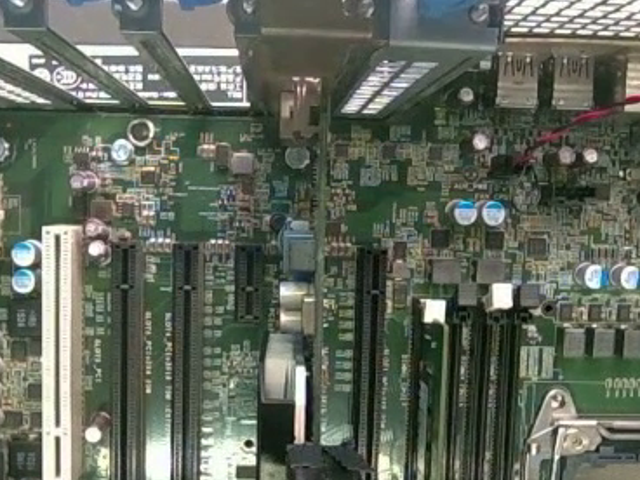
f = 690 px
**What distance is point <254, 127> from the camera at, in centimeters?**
23.0

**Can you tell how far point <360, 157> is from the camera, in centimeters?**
23.3

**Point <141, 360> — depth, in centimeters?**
22.9

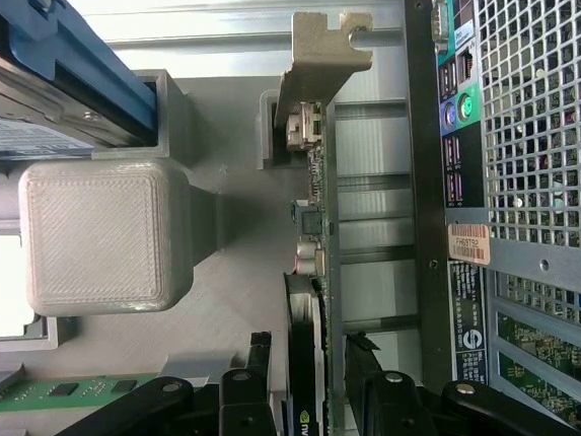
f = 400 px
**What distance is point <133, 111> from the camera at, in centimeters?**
14.7

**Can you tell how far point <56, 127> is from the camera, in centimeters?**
13.4

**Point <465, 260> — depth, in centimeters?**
18.7

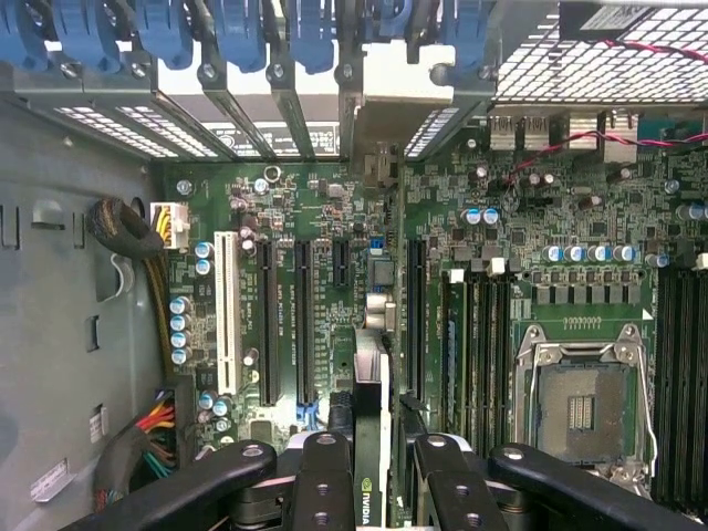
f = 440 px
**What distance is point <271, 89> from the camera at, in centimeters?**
13.0

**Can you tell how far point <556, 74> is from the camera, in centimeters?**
16.8

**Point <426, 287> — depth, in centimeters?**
24.1

